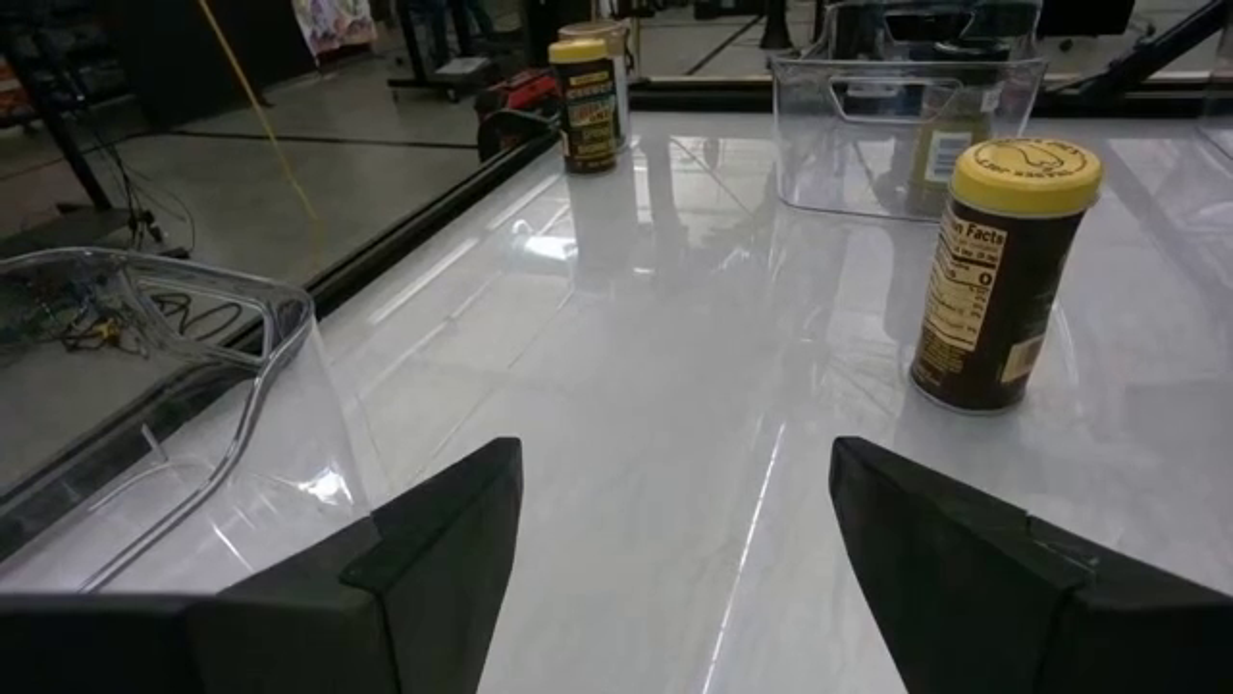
**Question:** What's the span of the yellow-lidded spice jar along its longest direction?
**Answer:** 11.5 cm

**Question:** Report the depth value at the yellow-lidded spice jar.
**Answer:** 23.6 cm

